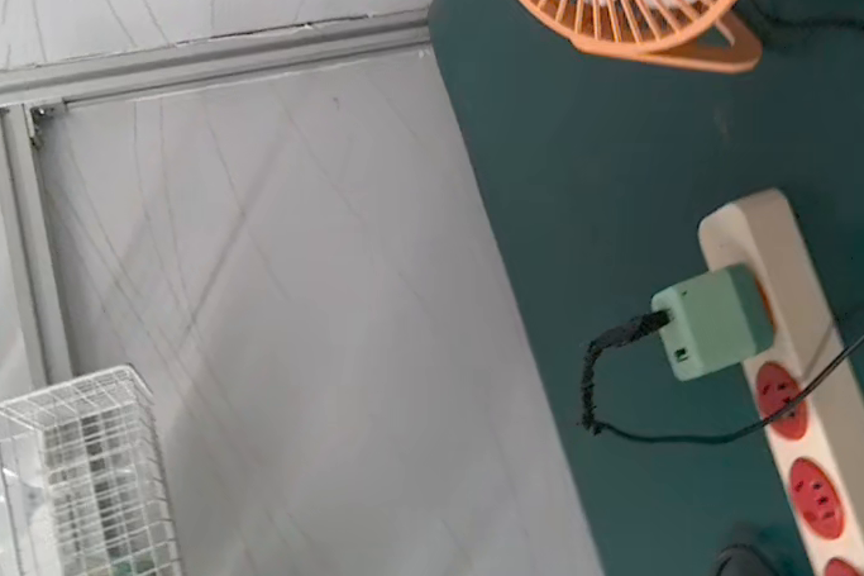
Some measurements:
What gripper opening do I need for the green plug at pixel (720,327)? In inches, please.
The green plug at pixel (720,327) measures 2 inches across.

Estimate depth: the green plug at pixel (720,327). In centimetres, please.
The green plug at pixel (720,327) lies at roughly 39 centimetres from the camera.

